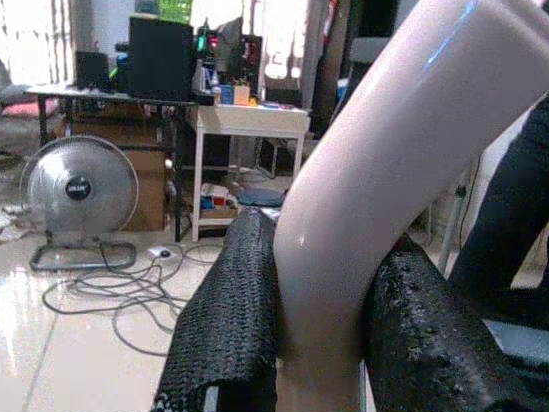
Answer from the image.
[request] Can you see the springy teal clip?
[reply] No
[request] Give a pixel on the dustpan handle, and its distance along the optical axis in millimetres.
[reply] x=398, y=151, 67 mm
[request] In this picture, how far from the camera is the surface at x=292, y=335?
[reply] About 78 mm
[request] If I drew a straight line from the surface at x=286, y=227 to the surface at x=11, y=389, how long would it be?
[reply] About 1196 mm
